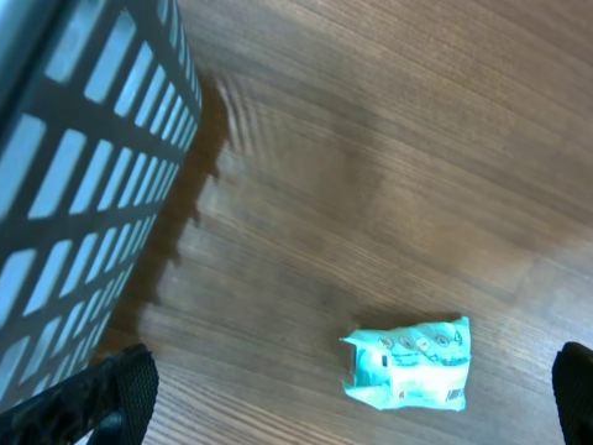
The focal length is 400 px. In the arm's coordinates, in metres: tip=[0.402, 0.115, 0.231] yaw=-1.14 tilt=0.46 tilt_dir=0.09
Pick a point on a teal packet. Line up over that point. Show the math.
Teal packet: at (408, 364)
Where the gripper would land: (308, 256)
Gap right in the picture: about 0.076 m
Gap up in the picture: about -0.081 m
Picture right, in the arm's axes = (cos(yaw), sin(yaw)) = (cos(-1.14), sin(-1.14)) = (0.418, -0.909)
Picture up, in the arm's axes = (-sin(yaw), cos(yaw)) = (0.909, 0.418)
Move = gap right * picture right + gap up * picture up = 0.076 * (0.418, -0.909) + (-0.081) * (0.909, 0.418) = (-0.042, -0.103) m
Target = tip + move = (0.402, 0.115) + (-0.042, -0.103) = (0.360, 0.012) m
Distance to move = sqrt((-0.042)^2 + (-0.103)^2) = 0.111 m
Lined up to begin with (within 0.02 m)? 0.111 >= 0.02, so no
